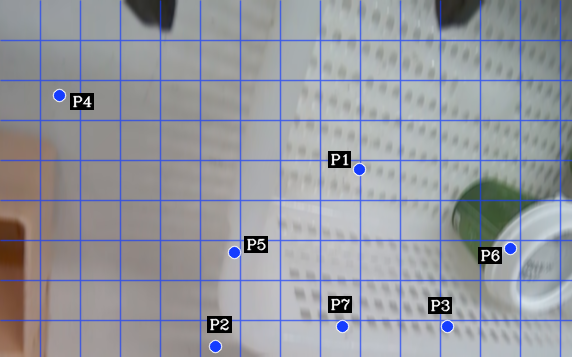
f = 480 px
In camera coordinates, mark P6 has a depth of 0.281 m.
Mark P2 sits 0.345 m from the camera.
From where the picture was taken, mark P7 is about 0.255 m away.
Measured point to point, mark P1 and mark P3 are 0.111 m apart.
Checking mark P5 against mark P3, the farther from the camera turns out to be mark P3.
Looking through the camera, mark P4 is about 0.259 m away.
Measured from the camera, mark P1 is 0.320 m away.
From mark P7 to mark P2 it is 0.130 m.
